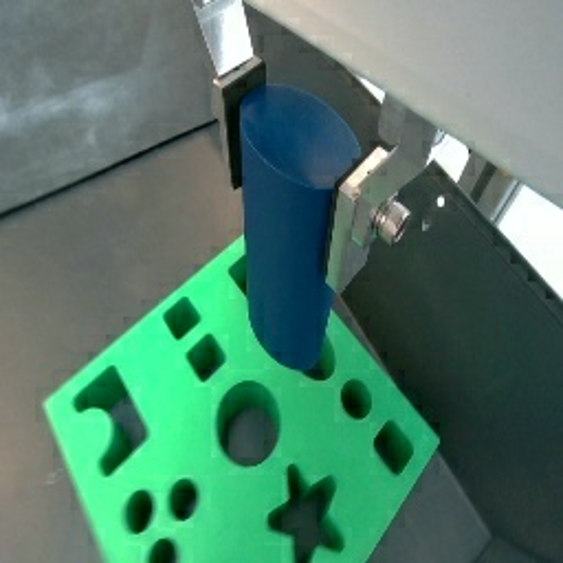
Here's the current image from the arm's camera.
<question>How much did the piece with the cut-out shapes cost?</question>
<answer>I can't tell its price from a photo.</answer>
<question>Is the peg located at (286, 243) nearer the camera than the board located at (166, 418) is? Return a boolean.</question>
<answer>True</answer>
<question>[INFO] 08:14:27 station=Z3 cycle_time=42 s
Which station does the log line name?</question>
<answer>Station Z3.</answer>
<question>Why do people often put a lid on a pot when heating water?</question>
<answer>A lid traps heat and steam, so the water boils sooner.</answer>
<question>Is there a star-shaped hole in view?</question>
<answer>Yes, there is.</answer>
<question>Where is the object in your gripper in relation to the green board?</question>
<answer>It is held above the green board, between your gripper's fingers.</answer>
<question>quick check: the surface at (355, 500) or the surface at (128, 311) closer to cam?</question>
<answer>The surface at (355, 500)</answer>
